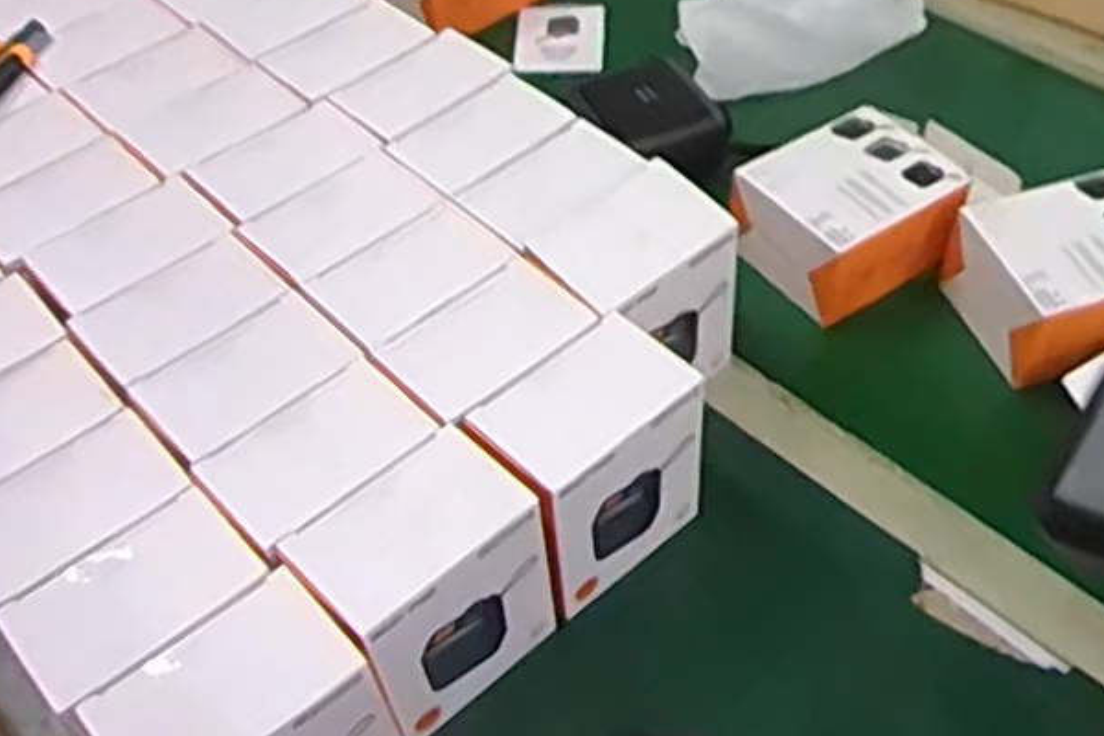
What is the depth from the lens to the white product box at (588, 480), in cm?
56.4
